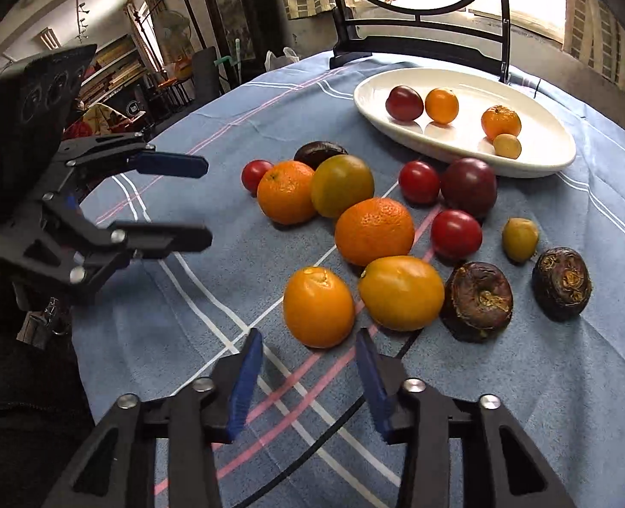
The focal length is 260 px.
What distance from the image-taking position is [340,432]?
0.099 metres

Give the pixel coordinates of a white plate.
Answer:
(540, 157)

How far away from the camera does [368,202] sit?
0.443 ft

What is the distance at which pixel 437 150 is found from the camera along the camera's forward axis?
6.74 inches

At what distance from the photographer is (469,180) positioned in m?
0.140

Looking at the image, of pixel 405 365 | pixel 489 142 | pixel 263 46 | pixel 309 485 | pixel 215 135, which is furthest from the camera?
pixel 263 46

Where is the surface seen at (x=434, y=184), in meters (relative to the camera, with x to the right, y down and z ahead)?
(0.082, -0.047, 0.161)

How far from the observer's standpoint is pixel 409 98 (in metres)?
0.213

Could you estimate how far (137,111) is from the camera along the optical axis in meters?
2.849

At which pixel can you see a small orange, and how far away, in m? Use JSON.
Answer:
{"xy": [318, 307], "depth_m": 0.109}

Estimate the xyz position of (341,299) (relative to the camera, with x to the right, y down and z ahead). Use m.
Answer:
(0.013, 0.020, 0.113)

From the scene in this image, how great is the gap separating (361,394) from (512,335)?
89mm

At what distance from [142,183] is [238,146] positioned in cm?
14.5

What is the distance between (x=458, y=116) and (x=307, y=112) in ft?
0.611

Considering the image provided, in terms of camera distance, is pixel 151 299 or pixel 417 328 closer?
pixel 417 328

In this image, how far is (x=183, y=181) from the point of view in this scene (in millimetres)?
265

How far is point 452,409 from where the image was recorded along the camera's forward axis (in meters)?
0.064

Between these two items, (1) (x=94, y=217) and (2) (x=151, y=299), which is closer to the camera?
(2) (x=151, y=299)
